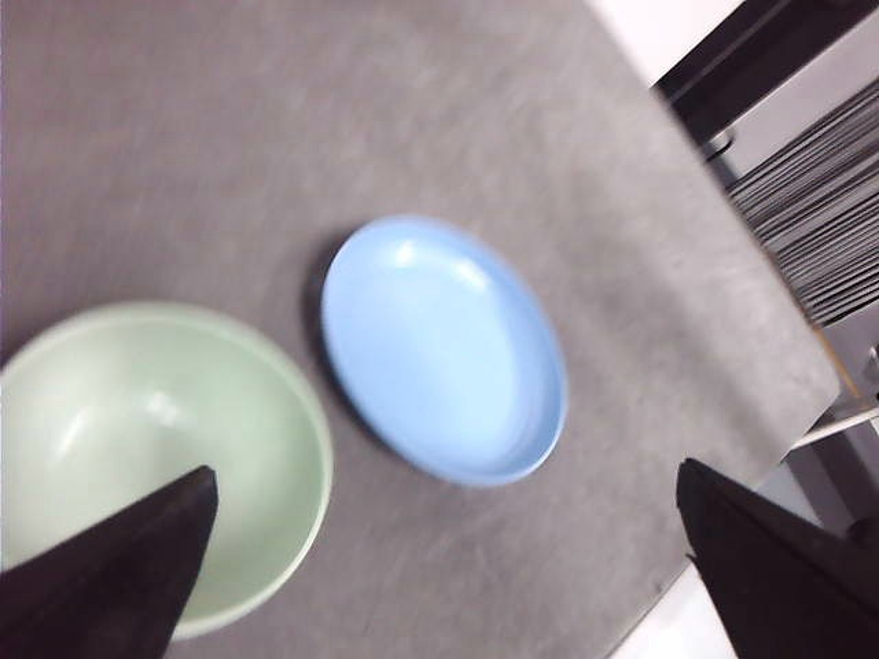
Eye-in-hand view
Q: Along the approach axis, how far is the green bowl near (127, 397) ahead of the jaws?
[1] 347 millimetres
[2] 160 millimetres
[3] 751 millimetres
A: 2
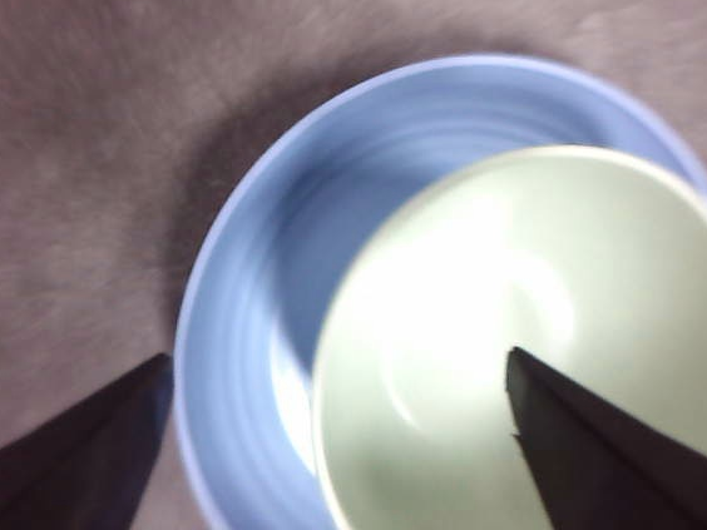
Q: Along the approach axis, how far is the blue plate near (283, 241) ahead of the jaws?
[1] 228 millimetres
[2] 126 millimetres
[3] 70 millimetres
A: 3
